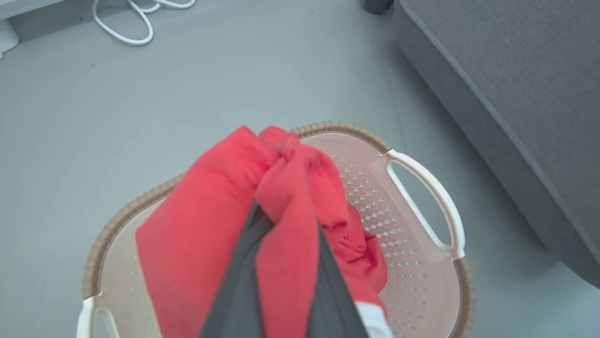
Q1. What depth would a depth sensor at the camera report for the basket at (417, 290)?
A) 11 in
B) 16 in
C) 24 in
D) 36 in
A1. A

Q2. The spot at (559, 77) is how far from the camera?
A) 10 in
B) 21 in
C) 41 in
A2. A

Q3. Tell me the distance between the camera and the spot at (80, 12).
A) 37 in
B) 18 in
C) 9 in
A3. B

